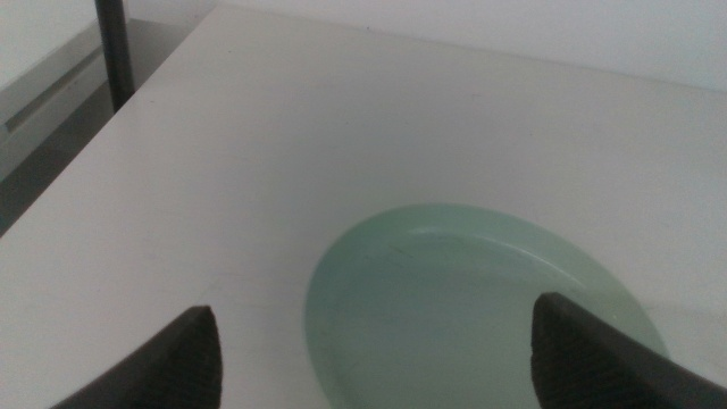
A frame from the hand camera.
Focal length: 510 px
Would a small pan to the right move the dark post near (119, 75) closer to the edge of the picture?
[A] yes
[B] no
A

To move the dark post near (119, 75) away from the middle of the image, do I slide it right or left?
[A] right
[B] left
B

